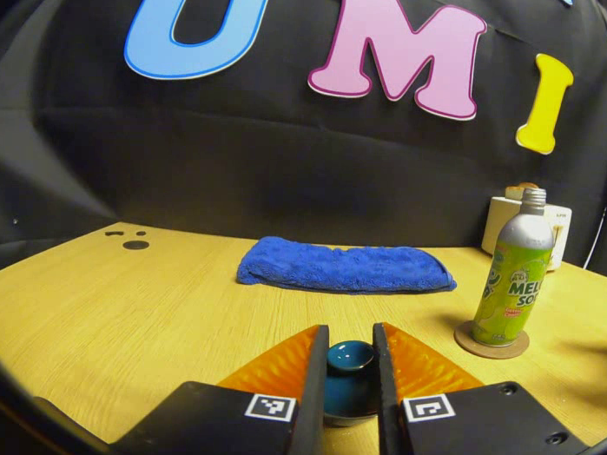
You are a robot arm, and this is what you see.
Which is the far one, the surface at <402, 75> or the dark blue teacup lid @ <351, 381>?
the surface at <402, 75>

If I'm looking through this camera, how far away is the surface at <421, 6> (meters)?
0.387 m

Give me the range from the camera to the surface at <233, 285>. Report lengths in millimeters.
400 mm

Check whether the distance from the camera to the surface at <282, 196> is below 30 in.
yes

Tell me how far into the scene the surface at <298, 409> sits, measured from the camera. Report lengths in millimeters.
70 mm

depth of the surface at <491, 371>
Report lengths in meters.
0.187 m

